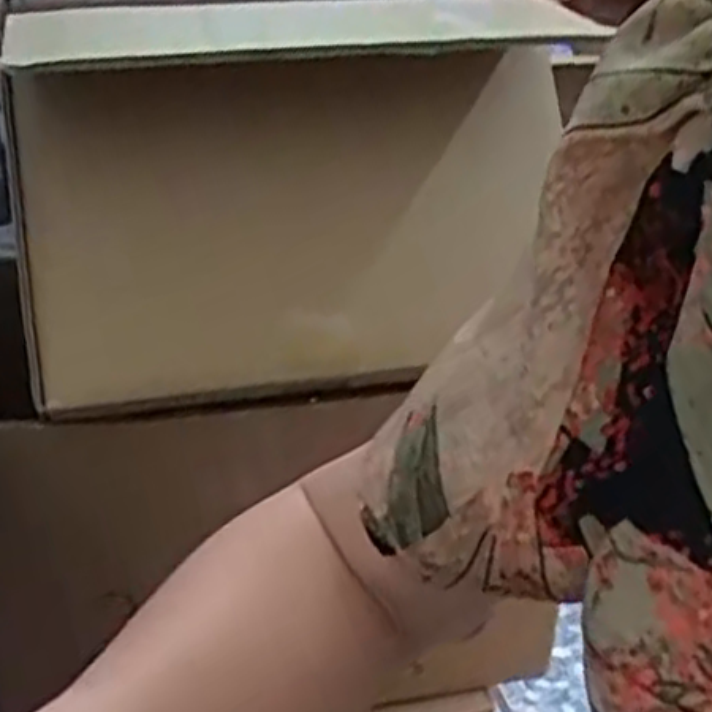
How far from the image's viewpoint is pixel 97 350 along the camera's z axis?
2.148ft

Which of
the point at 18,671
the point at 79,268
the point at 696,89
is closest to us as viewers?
the point at 696,89

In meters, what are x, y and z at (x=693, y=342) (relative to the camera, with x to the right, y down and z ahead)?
(0.078, -0.003, 0.242)

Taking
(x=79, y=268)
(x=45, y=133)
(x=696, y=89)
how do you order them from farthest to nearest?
(x=79, y=268), (x=45, y=133), (x=696, y=89)

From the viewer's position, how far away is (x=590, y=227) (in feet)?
0.876

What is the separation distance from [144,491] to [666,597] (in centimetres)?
50.1

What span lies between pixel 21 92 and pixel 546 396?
40.8cm

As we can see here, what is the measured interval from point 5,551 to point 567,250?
1.691 feet

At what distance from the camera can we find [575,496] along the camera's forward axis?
288 mm

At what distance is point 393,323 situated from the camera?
691mm

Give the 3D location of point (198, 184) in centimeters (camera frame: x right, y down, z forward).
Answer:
(-10.5, -11.5, 67.6)

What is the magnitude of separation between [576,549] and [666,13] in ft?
0.483

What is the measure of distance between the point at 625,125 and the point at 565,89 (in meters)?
0.503

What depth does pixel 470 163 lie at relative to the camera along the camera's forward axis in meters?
0.702

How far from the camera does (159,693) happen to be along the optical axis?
0.289 m

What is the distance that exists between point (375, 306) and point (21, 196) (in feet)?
0.785

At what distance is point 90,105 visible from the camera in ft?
1.934

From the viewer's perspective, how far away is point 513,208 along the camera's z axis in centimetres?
70.6

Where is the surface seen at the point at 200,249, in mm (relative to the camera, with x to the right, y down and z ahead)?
(-106, -72, 688)

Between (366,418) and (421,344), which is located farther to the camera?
(366,418)

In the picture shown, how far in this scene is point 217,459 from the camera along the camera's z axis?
0.733 meters

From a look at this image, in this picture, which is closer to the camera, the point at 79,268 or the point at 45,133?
the point at 45,133
